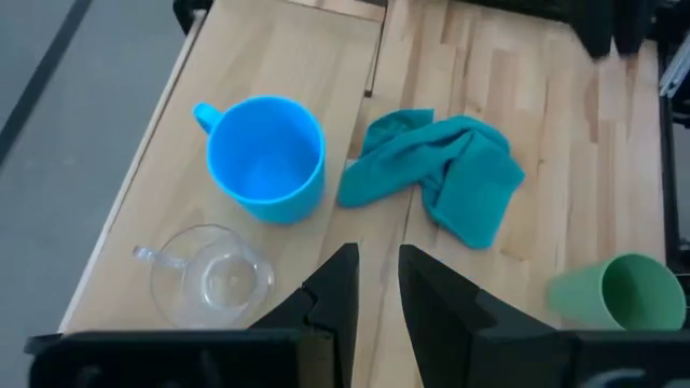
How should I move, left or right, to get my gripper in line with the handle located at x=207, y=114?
left
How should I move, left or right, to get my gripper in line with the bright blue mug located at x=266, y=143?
left
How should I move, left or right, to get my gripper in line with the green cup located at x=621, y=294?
right
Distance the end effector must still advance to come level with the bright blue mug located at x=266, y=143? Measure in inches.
8.5 in
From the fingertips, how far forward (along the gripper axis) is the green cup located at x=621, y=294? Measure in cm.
25.3 cm
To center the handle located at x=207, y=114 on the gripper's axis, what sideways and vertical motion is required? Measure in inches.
4.9 in left / 0.9 in up
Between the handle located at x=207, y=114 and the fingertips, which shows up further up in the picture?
the handle located at x=207, y=114
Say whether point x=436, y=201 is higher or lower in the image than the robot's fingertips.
higher
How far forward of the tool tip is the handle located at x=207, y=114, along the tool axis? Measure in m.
0.191 m
